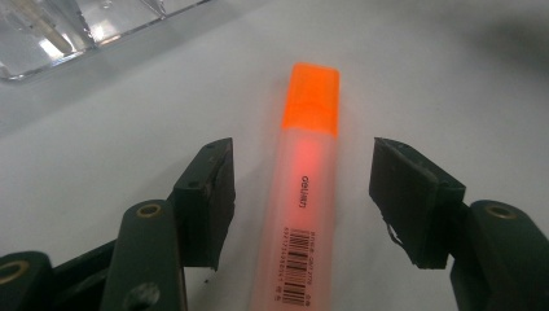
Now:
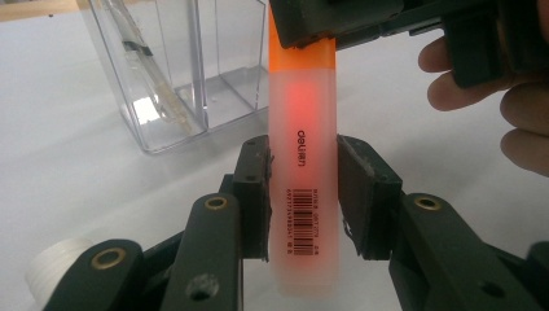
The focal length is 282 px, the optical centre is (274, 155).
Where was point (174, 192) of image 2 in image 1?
[48, 130]
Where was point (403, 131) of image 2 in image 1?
[356, 32]
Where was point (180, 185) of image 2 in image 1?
[58, 120]
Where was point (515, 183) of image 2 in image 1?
[481, 84]
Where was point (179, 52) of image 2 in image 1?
out of view
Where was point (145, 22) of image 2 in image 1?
out of view
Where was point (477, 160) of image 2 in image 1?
[440, 60]
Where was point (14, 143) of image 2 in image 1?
out of view
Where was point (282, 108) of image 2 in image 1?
moved
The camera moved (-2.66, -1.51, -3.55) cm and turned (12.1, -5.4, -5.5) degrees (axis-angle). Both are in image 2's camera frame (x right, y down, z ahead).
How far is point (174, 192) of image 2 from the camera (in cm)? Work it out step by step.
Match in image 1: (48, 130)
Lens distortion: small
With the camera's turn undone = (48, 130) rotated by (-12.1, 5.4, 5.5) degrees = (90, 170)
Disparity in x = 90 - 174 = -84 px
Pixels from centre = 90 - 274 = -184 px
Depth = (focal length * move right - pixels from centre * move ahead) / disparity = (282 * (-2.66) - (-184) * (-3.55)) / (-84) = (-750.12 - 653.2) / (-84) = -1403.32 / (-84) = 16.7 cm
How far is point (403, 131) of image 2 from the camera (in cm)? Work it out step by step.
Match in image 1: (356, 32)
Lens distortion: small
With the camera's turn undone = (356, 32) rotated by (-12.1, 5.4, 5.5) degrees = (388, 104)
Disparity in y = 104 - 131 = -27 px
Pixels from centre = 104 - 155 = -51 px
Depth = (focal length * move down - pixels from centre * move ahead) / disparity = (282 * (-1.51) - (-51) * (-3.55)) / (-27) = (-425.82 - 181.05) / (-27) = -606.87 / (-27) = 22.5 cm
